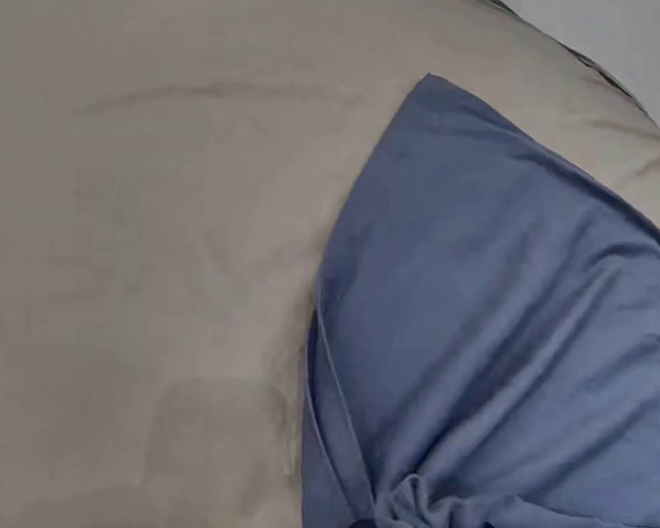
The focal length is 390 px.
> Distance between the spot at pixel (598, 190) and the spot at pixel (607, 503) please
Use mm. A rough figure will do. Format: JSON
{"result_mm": 330}
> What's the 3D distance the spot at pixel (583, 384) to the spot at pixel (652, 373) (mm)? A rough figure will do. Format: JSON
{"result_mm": 88}
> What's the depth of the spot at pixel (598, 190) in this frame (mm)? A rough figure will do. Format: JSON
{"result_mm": 352}
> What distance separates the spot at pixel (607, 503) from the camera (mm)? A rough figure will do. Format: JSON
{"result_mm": 143}
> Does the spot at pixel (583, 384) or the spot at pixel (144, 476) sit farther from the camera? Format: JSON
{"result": "spot at pixel (583, 384)"}
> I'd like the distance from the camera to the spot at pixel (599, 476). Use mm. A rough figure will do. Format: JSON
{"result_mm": 153}
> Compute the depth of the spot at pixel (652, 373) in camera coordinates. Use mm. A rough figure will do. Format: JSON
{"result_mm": 208}
